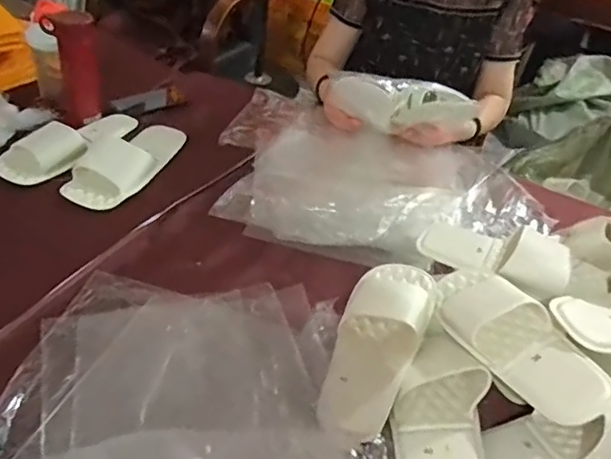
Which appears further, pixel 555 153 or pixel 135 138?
pixel 555 153

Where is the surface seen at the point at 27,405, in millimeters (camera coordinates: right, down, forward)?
(-301, 190, 583)

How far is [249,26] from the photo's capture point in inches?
72.83

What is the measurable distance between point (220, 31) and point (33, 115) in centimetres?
88.7

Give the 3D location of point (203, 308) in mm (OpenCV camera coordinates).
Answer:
(-134, 103, 722)

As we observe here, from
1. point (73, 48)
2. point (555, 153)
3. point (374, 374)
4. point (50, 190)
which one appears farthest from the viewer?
point (555, 153)

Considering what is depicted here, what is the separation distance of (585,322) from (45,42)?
926 millimetres

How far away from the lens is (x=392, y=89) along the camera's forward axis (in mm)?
938

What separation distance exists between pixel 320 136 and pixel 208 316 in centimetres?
49.4

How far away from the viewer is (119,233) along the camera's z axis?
79.4cm

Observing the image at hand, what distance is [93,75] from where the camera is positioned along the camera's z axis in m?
1.05

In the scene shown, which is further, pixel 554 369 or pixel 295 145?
pixel 295 145

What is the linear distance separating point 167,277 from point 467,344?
1.305ft

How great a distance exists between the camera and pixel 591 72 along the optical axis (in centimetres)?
215.8

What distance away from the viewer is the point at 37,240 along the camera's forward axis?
75.7cm

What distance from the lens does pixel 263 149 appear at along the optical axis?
95.9cm

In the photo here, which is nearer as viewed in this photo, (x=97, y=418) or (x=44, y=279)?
(x=97, y=418)

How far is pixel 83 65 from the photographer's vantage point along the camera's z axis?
1.02 m

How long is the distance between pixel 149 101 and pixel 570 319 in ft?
2.72

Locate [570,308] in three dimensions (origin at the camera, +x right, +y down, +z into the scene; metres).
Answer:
(0.299, 0.089, 0.637)

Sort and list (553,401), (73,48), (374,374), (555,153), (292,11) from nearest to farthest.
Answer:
(553,401), (374,374), (73,48), (555,153), (292,11)

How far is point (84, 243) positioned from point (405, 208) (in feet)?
1.56

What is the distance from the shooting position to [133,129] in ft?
3.32
